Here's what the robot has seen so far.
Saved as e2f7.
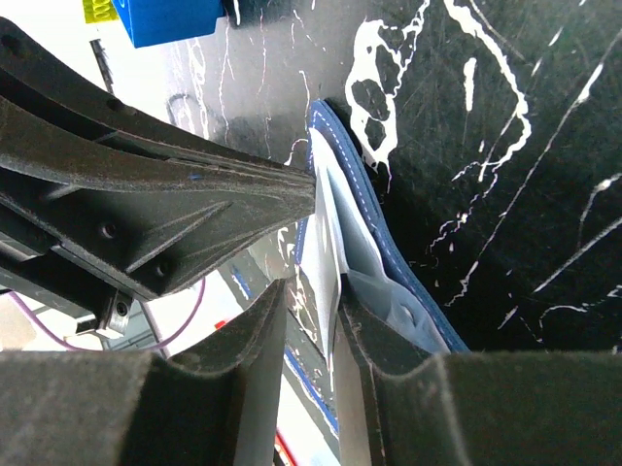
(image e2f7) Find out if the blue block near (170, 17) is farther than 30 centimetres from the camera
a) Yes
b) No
b)

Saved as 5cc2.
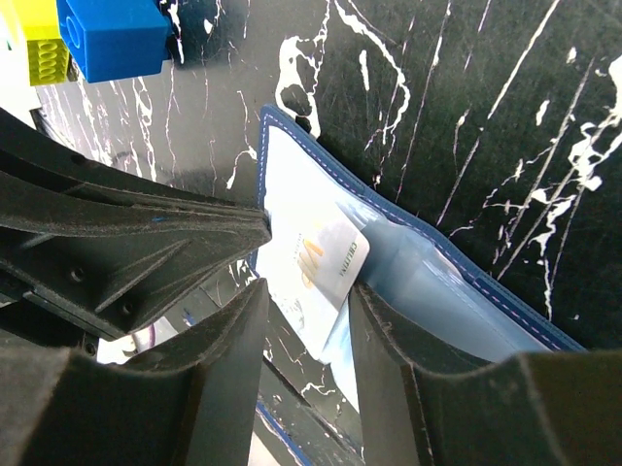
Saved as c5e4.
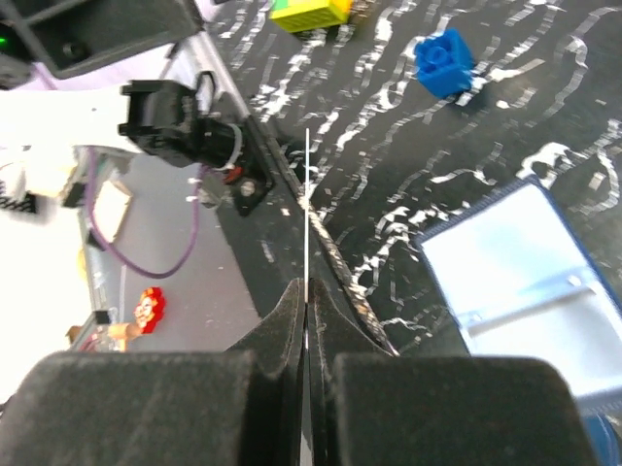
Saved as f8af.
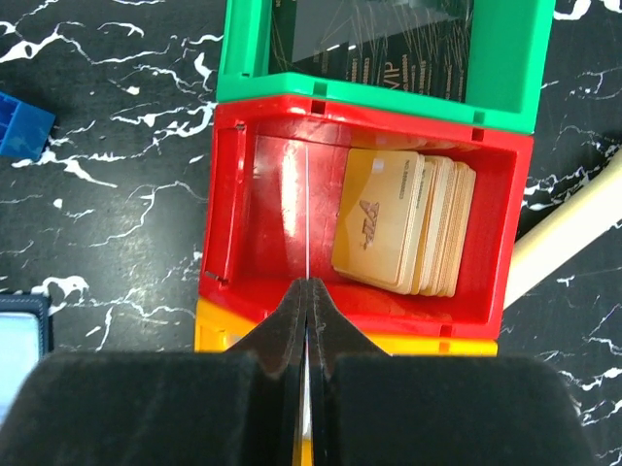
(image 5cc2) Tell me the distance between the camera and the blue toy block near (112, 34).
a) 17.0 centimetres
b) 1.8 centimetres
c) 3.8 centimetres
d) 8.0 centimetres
a)

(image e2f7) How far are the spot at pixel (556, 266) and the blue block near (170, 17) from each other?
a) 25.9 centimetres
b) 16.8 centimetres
b)

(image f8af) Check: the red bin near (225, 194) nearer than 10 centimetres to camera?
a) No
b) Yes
a)

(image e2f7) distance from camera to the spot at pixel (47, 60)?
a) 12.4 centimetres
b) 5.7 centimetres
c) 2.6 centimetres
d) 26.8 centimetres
a)

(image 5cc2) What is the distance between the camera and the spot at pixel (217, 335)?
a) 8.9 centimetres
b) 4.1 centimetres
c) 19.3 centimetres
a)

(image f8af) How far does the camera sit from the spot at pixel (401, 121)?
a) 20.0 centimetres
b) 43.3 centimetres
a)

